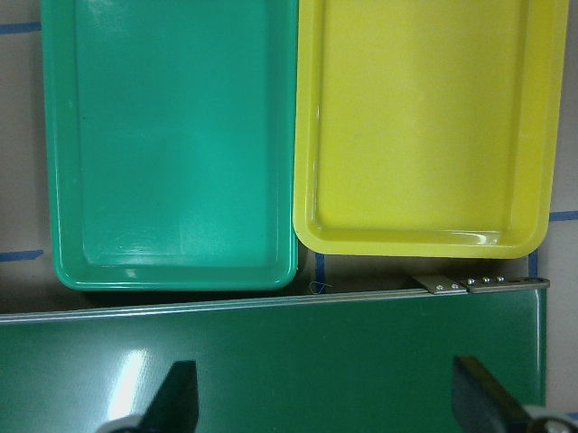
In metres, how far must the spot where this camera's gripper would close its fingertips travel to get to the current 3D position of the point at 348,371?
0.261

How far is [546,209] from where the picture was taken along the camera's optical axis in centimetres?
43.4

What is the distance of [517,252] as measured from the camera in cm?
43.4

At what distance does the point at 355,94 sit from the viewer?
1.444 feet

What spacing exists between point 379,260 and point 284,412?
18.5 cm

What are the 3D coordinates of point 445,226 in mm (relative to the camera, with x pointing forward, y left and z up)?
(460, -170, -10)

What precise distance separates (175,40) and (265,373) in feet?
1.131

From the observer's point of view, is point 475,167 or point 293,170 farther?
point 475,167

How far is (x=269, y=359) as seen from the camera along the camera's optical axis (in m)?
0.398

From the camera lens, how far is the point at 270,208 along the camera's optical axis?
45.2 cm

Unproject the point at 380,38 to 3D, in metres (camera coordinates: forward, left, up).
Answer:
(0.434, -0.094, 0.186)

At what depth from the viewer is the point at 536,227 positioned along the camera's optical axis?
0.435 metres

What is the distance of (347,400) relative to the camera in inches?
15.93

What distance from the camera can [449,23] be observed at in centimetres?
43.4

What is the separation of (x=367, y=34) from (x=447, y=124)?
127mm

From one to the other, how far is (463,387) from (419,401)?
0.307 meters

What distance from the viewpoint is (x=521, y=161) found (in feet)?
1.463

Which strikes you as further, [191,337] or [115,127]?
[115,127]

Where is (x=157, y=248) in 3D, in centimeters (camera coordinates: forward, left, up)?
(45.5, 14.4, -3.3)

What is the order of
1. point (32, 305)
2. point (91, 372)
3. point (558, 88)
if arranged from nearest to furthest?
point (91, 372) < point (558, 88) < point (32, 305)

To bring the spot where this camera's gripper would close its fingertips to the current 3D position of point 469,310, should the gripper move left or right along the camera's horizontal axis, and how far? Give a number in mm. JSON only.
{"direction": "right", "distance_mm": 158}

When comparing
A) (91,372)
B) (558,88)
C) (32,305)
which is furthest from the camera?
(32,305)

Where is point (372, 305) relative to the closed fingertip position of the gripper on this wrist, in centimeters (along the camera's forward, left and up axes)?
(23.5, -6.5, -2.5)

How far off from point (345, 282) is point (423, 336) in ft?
0.334

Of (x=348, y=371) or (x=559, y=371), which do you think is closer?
(x=348, y=371)

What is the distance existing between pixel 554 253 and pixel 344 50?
12.72 inches

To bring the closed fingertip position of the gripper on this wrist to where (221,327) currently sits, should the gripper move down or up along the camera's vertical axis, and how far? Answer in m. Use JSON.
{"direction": "down", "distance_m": 0.045}
